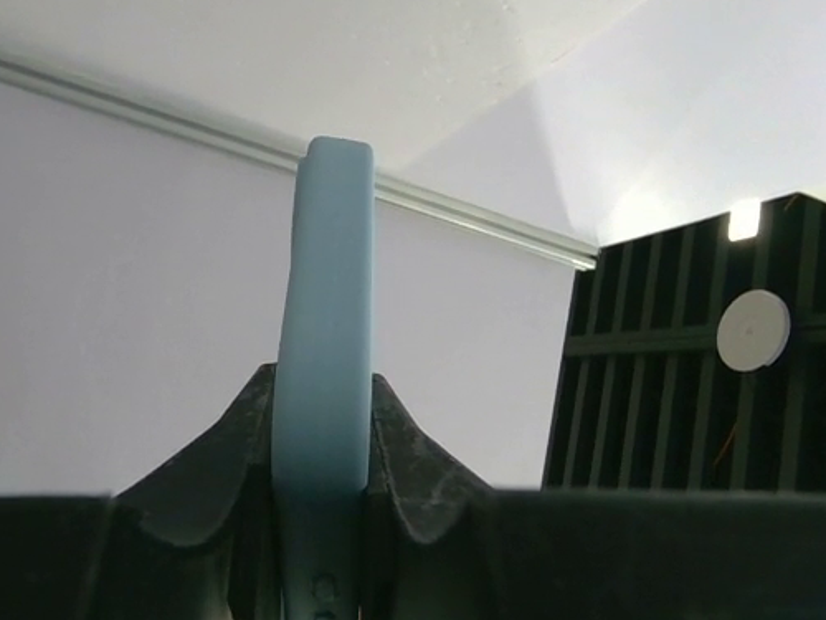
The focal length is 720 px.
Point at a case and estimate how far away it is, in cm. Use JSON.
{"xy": [321, 273], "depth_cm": 10.9}
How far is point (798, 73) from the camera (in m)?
0.570
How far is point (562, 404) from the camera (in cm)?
286.4
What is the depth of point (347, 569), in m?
0.096
